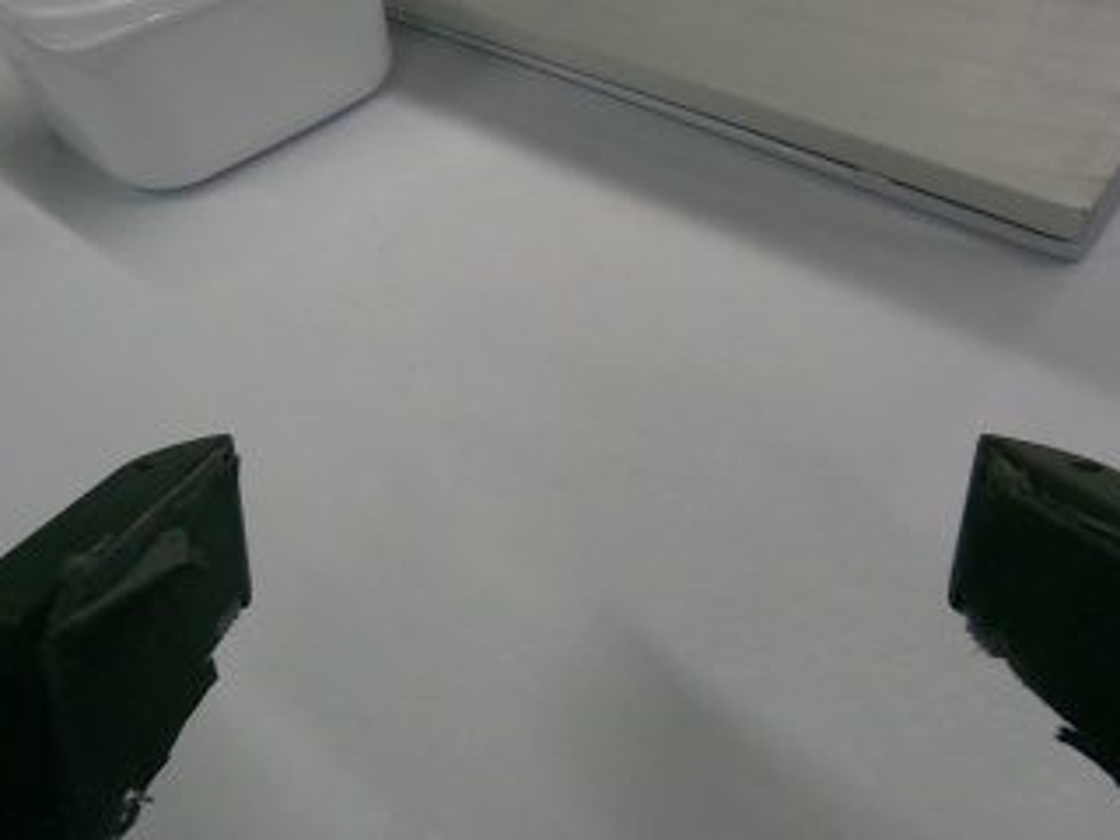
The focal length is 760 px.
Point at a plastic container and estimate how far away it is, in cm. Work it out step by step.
Pixel: (173, 82)
Endpoints: (33, 94), (369, 94)
Span in the image = 369 - 33 = 336 px
True span ~ 11.0 cm
Depth = focal length * true span / span in the image = 760 * 11.0 / 336 = 24.9 cm
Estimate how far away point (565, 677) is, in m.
0.15
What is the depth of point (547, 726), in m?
0.14
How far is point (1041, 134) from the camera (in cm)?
22.0
